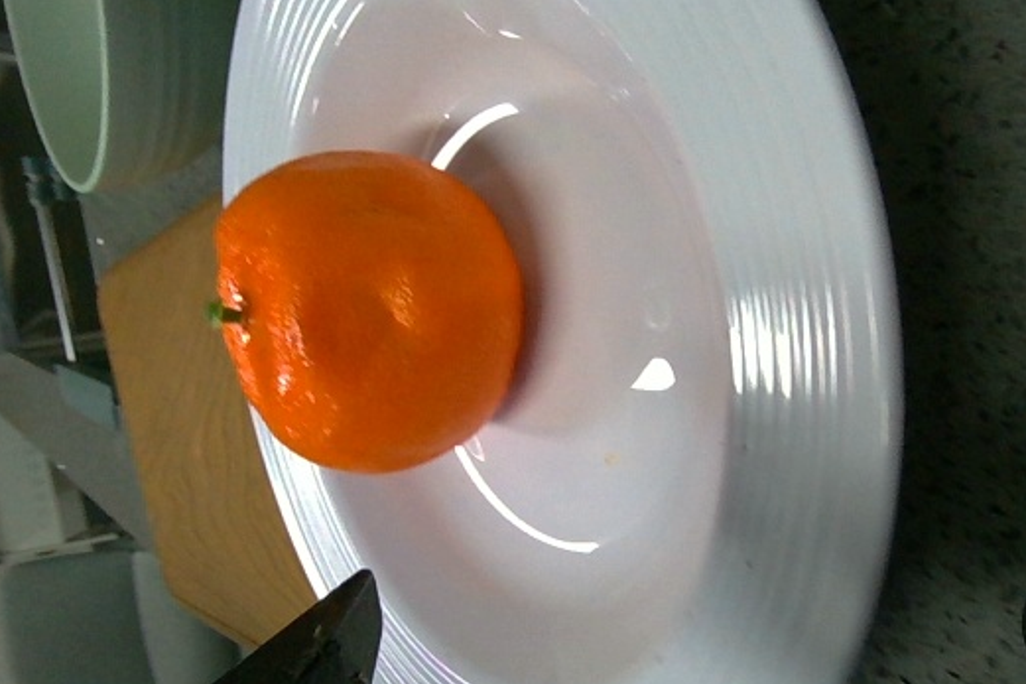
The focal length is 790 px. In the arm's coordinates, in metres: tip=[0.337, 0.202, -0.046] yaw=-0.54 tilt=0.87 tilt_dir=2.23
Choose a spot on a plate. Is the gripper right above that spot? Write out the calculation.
Plate: at (627, 582)
Where the gripper would land: (789, 545)
Offset right in the picture ≈ -0.050 m
Offset up in the picture ≈ -0.029 m
Picture right, in the arm's axes = (cos(yaw), sin(yaw)) = (cos(-0.54), sin(-0.54)) = (0.858, -0.514)
Picture up, in the arm's axes = (-sin(yaw), cos(yaw)) = (0.514, 0.858)
Move = offset right × picture right + offset up × picture up = -0.050 × (0.858, -0.514) + (-0.029) × (0.514, 0.858) = (-0.058, 0.001) m
New position = tip + move = (0.337, 0.202) + (-0.058, 0.001) = (0.279, 0.203) m
Distance to move = √((-0.058)² + 0.001²) = 0.058 m
Lined up (within 0.02 m)? 0.058 ≥ 0.02, so no
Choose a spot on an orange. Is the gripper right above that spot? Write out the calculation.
Orange: at (373, 292)
Where the gripper would land: (789, 545)
Offset right in the picture ≈ -0.084 m
Offset up in the picture ≈ 0.031 m
Picture right, in the arm's axes = (cos(yaw), sin(yaw)) = (cos(-0.54), sin(-0.54)) = (0.858, -0.514)
Picture up, in the arm's axes = (-sin(yaw), cos(yaw)) = (0.514, 0.858)
Move = offset right × picture right + offset up × picture up = -0.084 × (0.858, -0.514) + 0.031 × (0.514, 0.858) = (-0.056, 0.070) m
New position = tip + move = (0.337, 0.202) + (-0.056, 0.070) = (0.281, 0.272) m
Distance to move = √((-0.056)² + 0.070²) = 0.090 m
Lined up (within 0.02 m)? 0.090 ≥ 0.02, so no
